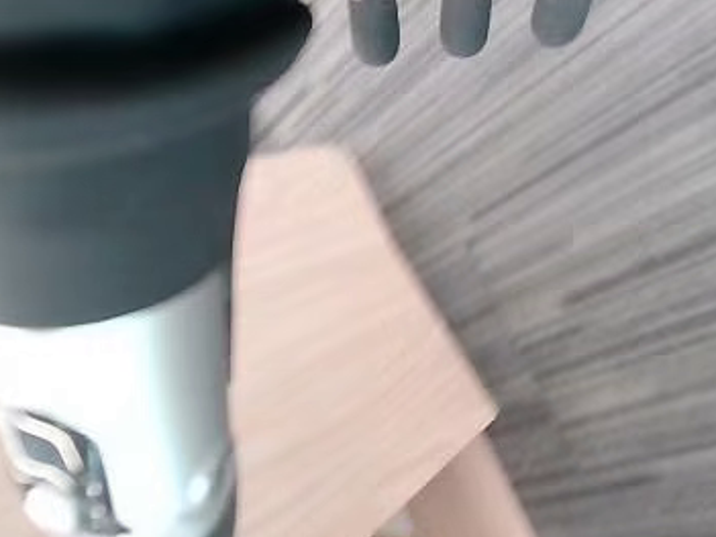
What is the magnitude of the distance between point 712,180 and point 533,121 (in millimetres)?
172

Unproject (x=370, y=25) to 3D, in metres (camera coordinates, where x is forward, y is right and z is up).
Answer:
(0.167, 0.003, 0.064)

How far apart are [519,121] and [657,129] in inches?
5.23

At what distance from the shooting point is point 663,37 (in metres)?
0.561

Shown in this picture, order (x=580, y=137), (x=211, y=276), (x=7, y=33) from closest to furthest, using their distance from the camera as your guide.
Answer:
(x=7, y=33) < (x=211, y=276) < (x=580, y=137)

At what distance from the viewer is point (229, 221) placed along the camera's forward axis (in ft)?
0.239

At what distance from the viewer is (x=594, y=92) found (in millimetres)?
611

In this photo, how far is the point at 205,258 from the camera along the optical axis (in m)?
0.069

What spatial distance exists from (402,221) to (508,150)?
0.174 metres

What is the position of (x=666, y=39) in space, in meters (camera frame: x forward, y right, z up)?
(0.560, 0.269, 0.200)

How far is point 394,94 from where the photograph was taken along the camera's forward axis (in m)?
0.743

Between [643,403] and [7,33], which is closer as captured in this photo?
[7,33]

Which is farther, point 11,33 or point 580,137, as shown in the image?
point 580,137

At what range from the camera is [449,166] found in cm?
73.3

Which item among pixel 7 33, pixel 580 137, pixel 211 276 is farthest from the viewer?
pixel 580 137

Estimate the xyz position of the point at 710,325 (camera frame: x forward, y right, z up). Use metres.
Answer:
(0.626, 0.334, -0.054)

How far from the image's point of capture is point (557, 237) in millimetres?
685

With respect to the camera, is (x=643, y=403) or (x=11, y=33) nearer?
(x=11, y=33)

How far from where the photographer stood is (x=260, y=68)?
0.203 feet

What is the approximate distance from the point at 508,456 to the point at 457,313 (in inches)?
7.74

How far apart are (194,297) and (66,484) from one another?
24mm

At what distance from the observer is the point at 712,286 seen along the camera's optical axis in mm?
611

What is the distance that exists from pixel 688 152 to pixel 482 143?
0.661 feet
